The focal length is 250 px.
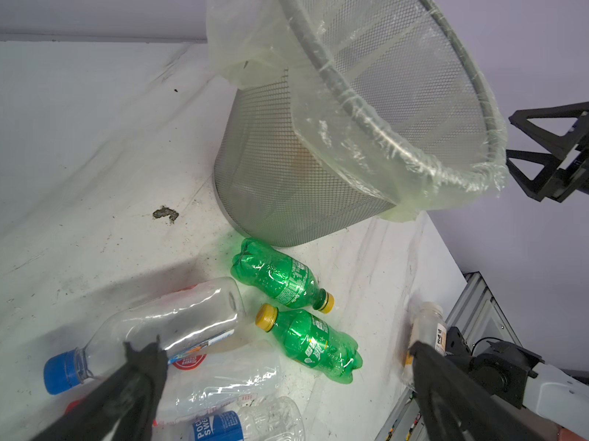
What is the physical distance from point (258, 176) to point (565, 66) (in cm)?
61.0

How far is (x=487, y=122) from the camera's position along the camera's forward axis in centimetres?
26.3

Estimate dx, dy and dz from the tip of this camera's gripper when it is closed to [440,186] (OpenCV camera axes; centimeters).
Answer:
(9.9, -7.1, 7.2)

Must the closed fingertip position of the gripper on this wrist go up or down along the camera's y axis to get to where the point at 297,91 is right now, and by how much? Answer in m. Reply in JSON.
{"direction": "up", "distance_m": 0.124}

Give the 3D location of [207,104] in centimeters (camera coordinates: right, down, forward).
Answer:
(-15.3, -19.0, 42.8)

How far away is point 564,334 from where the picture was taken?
0.61 m

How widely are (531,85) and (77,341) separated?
830mm

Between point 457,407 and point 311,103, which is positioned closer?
point 457,407

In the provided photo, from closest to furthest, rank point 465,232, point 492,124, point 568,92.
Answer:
point 492,124
point 568,92
point 465,232

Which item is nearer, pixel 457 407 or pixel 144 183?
pixel 457 407

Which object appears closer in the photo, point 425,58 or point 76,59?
point 425,58

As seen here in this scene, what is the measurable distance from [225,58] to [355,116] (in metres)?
0.12

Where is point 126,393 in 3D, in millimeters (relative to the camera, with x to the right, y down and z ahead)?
(-49, 47, 72)

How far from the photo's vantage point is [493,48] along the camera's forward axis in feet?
1.70

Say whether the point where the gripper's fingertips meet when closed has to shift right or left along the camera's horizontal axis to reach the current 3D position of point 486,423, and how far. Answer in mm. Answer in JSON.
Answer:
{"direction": "right", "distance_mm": 49}

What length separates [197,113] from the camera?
0.41 meters

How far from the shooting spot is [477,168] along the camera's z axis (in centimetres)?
20.6

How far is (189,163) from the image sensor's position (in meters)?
0.38

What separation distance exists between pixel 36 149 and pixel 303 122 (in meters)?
0.34

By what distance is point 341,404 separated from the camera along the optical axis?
38.2 centimetres

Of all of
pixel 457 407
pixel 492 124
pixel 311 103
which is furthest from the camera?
pixel 492 124

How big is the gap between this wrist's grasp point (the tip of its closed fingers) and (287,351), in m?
0.26

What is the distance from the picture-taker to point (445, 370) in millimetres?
79

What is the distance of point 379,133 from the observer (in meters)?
0.15

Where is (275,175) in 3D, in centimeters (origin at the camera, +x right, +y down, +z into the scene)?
(-2.0, -4.4, 25.7)

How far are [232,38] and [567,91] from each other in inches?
25.08

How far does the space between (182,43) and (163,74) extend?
0.09 m
